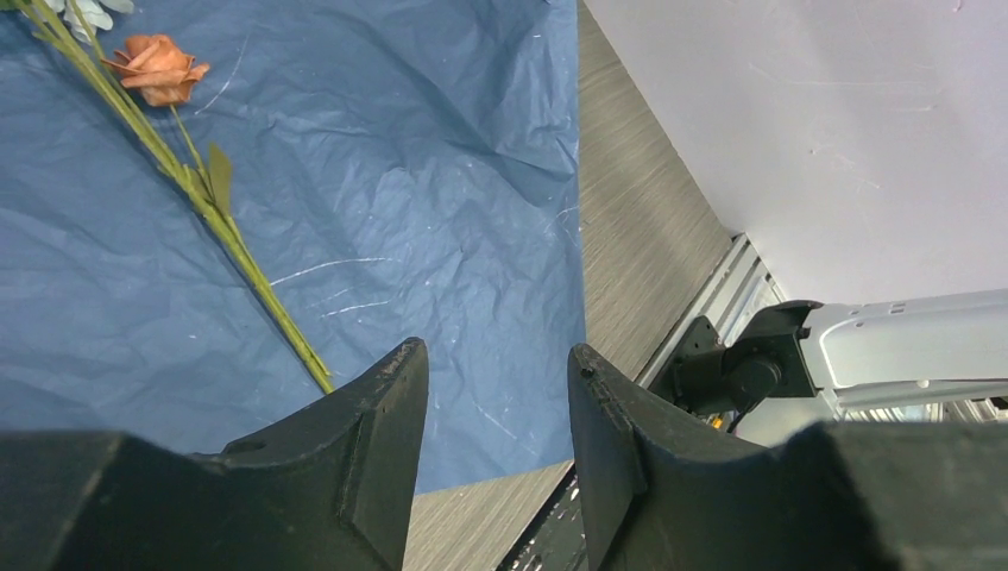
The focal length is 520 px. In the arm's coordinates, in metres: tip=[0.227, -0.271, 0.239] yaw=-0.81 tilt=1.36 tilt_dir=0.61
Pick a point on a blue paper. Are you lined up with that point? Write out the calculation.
Blue paper: pixel (386, 110)
Where the gripper would land if it went straight down: (294, 443)
Error right in the image ~ 0.023 m
Error up in the image ~ 0.260 m
Image right, in the arm's axes = (cos(yaw), sin(yaw)) = (cos(-0.81), sin(-0.81)) = (0.689, -0.724)
Image up, in the arm's axes = (-sin(yaw), cos(yaw)) = (0.724, 0.689)
Move = error right * image right + error up * image up = 0.023 * (0.689, -0.724) + 0.260 * (0.724, 0.689) = (0.204, 0.162) m
Goal = tip + move = (0.227, -0.271) + (0.204, 0.162) = (0.431, -0.109) m
Distance to move = sqrt(0.204**2 + 0.162**2) = 0.260 m
Lined up (within 0.02 m)? 0.260 >= 0.02, so no
